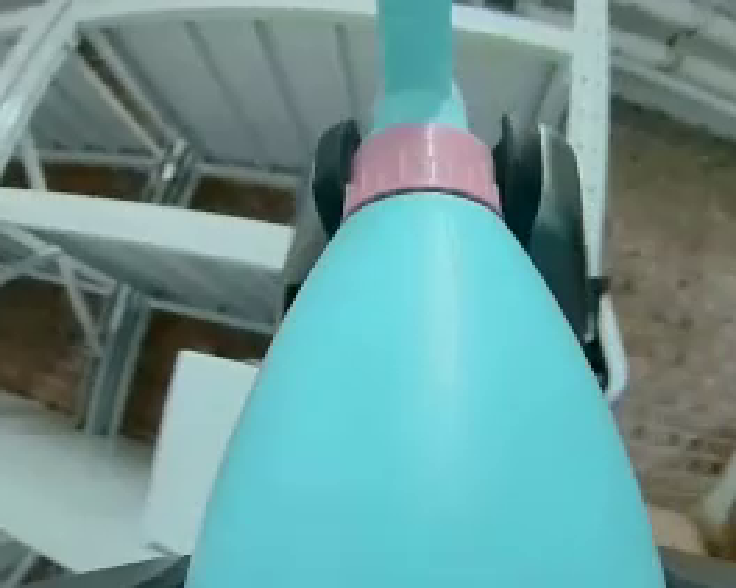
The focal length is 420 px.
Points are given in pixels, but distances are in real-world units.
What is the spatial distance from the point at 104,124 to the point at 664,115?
6.051 feet

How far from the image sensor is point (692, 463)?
0.928 m

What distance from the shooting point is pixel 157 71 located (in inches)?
34.61

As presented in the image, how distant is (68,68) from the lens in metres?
0.895

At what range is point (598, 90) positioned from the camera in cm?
51.6

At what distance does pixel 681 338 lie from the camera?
3.405ft

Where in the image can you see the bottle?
(427,581)

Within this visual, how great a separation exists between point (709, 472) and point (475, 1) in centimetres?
155.6

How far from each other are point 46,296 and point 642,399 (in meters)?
1.901

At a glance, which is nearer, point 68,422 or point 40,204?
point 40,204

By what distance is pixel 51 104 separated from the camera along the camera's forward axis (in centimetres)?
107.3

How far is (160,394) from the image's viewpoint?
3.819ft

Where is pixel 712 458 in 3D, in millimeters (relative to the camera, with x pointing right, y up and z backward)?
(979, -449, -923)

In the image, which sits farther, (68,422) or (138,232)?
(68,422)

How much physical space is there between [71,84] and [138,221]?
795mm

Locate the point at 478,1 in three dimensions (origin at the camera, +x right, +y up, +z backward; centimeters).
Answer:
(31.9, 90.5, -115.1)

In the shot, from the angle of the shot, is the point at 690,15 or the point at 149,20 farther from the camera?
the point at 690,15

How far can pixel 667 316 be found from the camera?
3.486 ft
